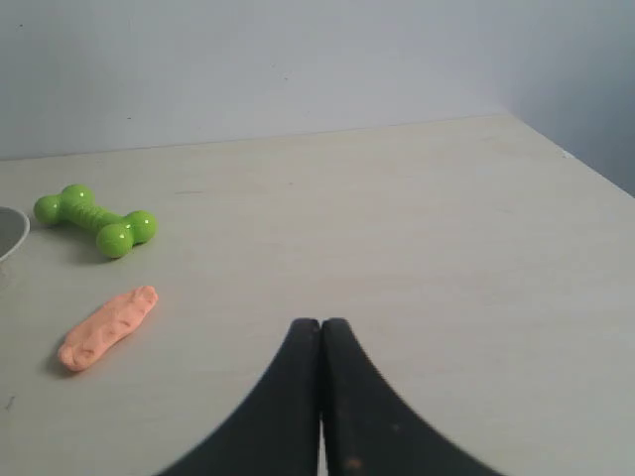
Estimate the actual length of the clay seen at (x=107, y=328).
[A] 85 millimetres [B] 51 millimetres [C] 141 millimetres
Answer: A
